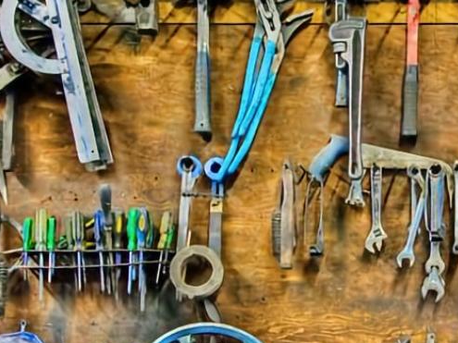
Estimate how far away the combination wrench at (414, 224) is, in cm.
225.4
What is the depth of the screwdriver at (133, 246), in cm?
221.3
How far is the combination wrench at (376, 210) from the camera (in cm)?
226.4
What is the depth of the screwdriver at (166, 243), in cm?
223.6
